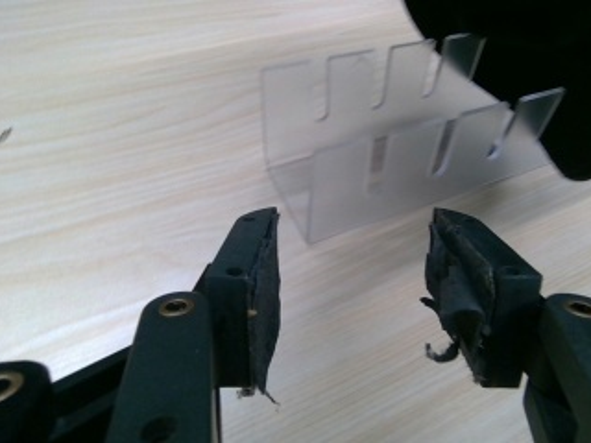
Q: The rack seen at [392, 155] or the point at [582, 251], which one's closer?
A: The rack seen at [392, 155].
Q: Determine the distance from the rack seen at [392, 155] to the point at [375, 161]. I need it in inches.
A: 0.3 in.
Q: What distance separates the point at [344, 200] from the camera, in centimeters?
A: 20.1 cm.
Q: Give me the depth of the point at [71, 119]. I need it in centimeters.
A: 28.9 cm.
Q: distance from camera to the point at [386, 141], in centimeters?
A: 17.8 cm.
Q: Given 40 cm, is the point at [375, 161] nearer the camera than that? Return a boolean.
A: True
